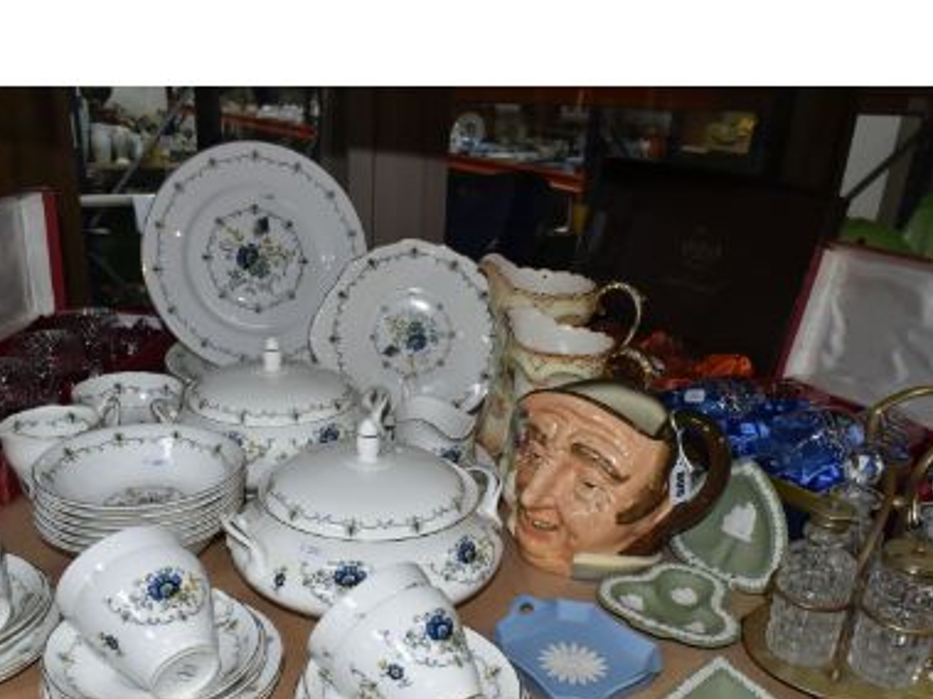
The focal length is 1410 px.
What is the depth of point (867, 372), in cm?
152.0
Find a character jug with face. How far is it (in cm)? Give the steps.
Pixel: (609, 476)
Edges: (513, 505), (724, 444)
Size in pixels = sqrt((724 - 513)^2 + (505 - 444)^2) = 220 px
Actual size ≈ 18.8 cm
Depth = focal length * actual size / size in pixels = 1410 * 18.8 / 220 = 120.5 cm
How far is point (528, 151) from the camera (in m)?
2.015
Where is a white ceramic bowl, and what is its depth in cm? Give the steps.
Pixel: (139, 466)
Edges: (33, 473), (242, 456)
Size in pixels = sqrt((242 - 33)^2 + (473 - 456)^2) = 210 px
Actual size ≈ 18.6 cm
Depth = focal length * actual size / size in pixels = 1410 * 18.6 / 210 = 124.9 cm
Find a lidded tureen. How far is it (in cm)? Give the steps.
Pixel: (365, 523)
Edges: (227, 532), (496, 510)
Size in pixels = sqrt((496 - 227)^2 + (532 - 510)^2) = 270 px
Actual size ≈ 21.4 cm
Depth = focal length * actual size / size in pixels = 1410 * 21.4 / 270 = 111.8 cm
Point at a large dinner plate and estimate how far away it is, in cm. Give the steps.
Pixel: (247, 249)
Edges: (176, 335), (313, 163)
Size in pixels = sqrt((313 - 176)^2 + (335 - 163)^2) = 220 px
Actual size ≈ 23.3 cm
Depth = focal length * actual size / size in pixels = 1410 * 23.3 / 220 = 149.3 cm
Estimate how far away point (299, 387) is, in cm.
128.6
